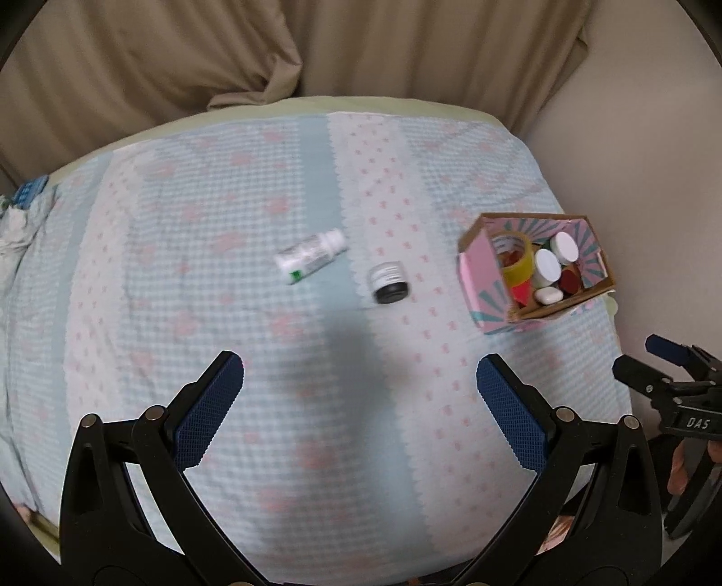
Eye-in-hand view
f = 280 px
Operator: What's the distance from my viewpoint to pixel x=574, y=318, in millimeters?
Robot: 466
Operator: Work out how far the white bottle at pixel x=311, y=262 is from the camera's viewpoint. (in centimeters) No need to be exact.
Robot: 43
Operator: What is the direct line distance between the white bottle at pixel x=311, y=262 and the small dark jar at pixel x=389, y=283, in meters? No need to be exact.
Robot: 0.12
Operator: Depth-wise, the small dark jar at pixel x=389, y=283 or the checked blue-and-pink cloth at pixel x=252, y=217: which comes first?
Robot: small dark jar
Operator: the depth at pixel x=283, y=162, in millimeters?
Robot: 557
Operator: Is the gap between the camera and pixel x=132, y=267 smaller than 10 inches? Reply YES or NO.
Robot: NO
